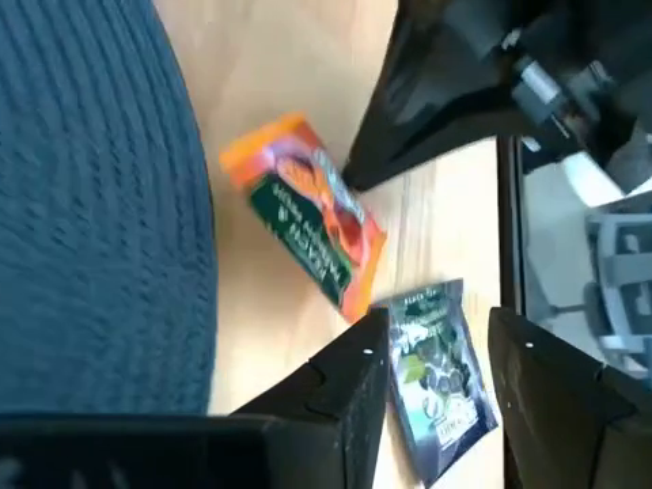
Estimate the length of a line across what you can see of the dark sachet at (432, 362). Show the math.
Actual size ≈ 7.5 cm
Edges: (414, 289), (457, 461)
Size in the image = √((457 − 414)² + (461 − 289)²) = 177 px
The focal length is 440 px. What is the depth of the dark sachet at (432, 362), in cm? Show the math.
Depth = focal length × actual size / size in the image = 440 × 7.5 / 177 = 18.6 cm
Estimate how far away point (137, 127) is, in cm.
11.9
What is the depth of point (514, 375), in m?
0.073
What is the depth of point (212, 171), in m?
0.135
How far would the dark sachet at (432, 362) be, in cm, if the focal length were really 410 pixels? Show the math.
Depth = focal length × actual size / size in the image = 410 × 7.5 / 177 = 17.4 cm
